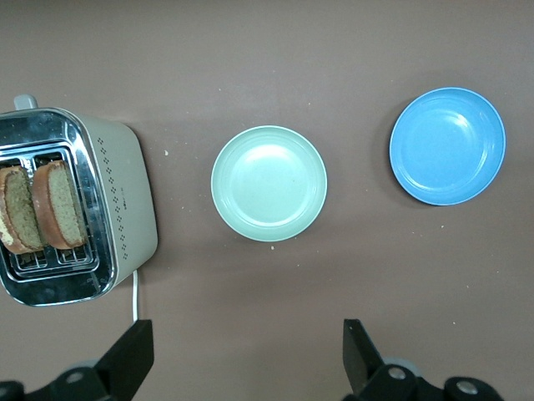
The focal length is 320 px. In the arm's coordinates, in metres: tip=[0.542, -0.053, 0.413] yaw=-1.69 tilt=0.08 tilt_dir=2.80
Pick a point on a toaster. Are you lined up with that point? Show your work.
Toaster: pixel (98, 149)
Going straight down, the gripper lands at: (267, 200)
Error right in the image ≈ -0.212 m
Error up in the image ≈ 0.093 m
Image right, in the arm's axes = (cos(yaw), sin(yaw)) = (cos(-1.69), sin(-1.69)) = (-0.119, -0.993)
Image up, in the arm's axes = (-sin(yaw), cos(yaw)) = (0.993, -0.119)
Move = error right * image right + error up * image up = -0.212 * (-0.119, -0.993) + 0.093 * (0.993, -0.119) = (0.118, 0.199) m
Goal = tip + move = (0.542, -0.053) + (0.118, 0.199) = (0.660, 0.146) m
Distance to move = sqrt(0.118^2 + 0.199^2) = 0.231 m
Lined up (within 0.02 m)? 0.231 >= 0.02, so no
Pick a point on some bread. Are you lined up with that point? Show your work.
Bread: pixel (19, 231)
Going straight down, the gripper lands at: (267, 200)
Error right in the image ≈ -0.282 m
Error up in the image ≈ 0.002 m
Image right, in the arm's axes = (cos(yaw), sin(yaw)) = (cos(-1.69), sin(-1.69)) = (-0.119, -0.993)
Image up, in the arm's axes = (-sin(yaw), cos(yaw)) = (0.993, -0.119)
Move = error right * image right + error up * image up = -0.282 * (-0.119, -0.993) + 0.002 * (0.993, -0.119) = (0.036, 0.280) m
Goal = tip + move = (0.542, -0.053) + (0.036, 0.280) = (0.578, 0.227) m
Distance to move = sqrt(0.036^2 + 0.280^2) = 0.282 m
Lined up (within 0.02 m)? 0.282 >= 0.02, so no
